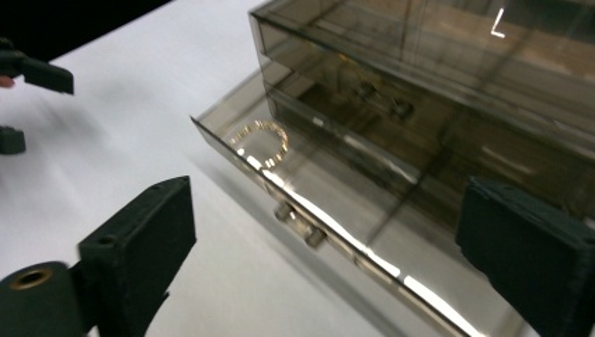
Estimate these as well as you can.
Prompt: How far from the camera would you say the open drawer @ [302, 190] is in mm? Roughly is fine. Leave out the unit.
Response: 248

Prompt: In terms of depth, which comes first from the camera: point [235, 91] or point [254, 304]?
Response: point [254, 304]

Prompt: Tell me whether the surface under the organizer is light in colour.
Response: Yes, the surface is white or light grey.

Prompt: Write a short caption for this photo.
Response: Robot gripper near an open transparent drawer

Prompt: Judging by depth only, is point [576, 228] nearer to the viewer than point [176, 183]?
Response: yep

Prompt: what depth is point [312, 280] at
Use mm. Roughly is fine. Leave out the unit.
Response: 205

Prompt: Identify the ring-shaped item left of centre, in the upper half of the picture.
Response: It is a gold-coloured chain or beaded bracelet.

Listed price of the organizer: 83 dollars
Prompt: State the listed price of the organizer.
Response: 83 dollars

